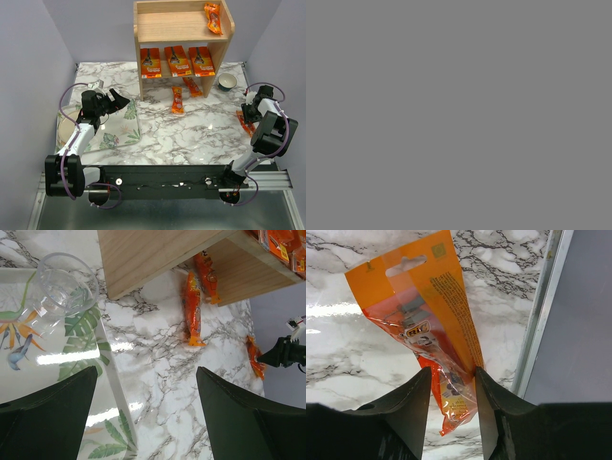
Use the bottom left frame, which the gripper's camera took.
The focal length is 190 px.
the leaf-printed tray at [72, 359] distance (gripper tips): 151 millimetres.
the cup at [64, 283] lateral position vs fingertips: Left 112 millimetres.
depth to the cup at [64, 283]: 245 millimetres.
